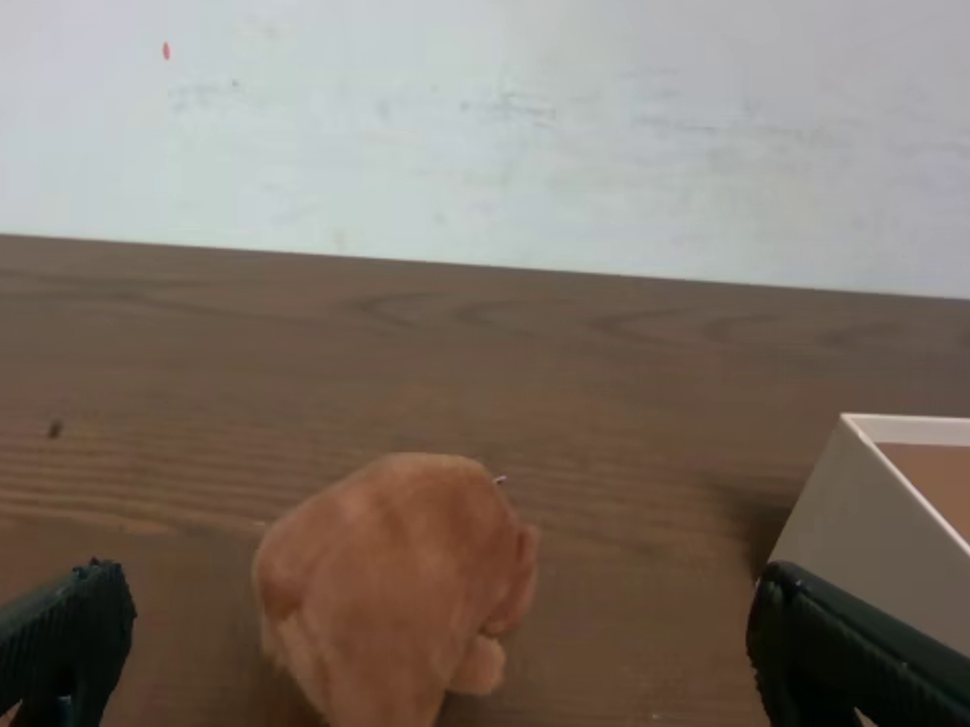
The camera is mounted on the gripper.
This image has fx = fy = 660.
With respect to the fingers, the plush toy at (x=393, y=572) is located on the left.
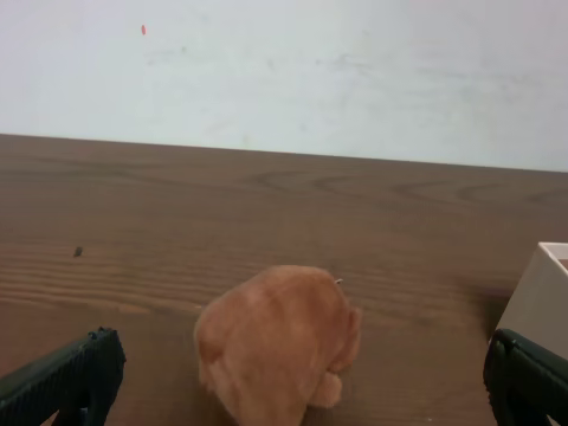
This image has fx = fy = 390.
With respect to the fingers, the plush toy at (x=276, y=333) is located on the left.
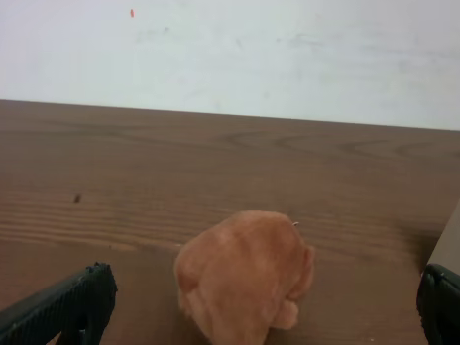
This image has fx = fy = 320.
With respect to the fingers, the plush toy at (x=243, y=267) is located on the left.
